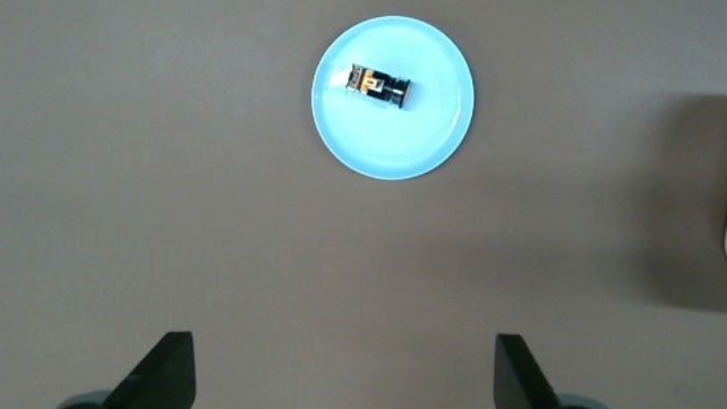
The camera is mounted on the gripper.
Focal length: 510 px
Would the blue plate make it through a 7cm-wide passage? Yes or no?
no

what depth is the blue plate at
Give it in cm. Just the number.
60.4

